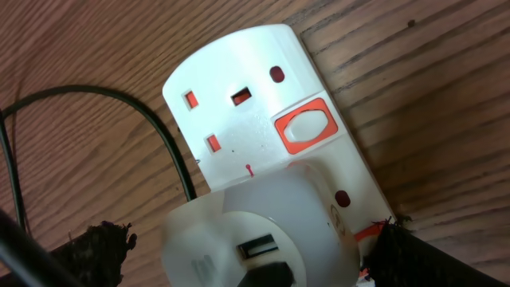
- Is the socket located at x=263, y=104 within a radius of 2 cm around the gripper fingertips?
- no
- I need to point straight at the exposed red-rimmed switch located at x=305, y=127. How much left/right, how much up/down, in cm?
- 2.1 cm right / 3.4 cm up
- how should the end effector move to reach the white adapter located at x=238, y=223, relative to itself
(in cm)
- 0.4 cm left / 1.7 cm up / 1.1 cm back
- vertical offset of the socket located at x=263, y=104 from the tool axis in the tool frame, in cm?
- 4.2 cm up
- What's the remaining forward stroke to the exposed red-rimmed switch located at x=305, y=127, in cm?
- 2.3 cm
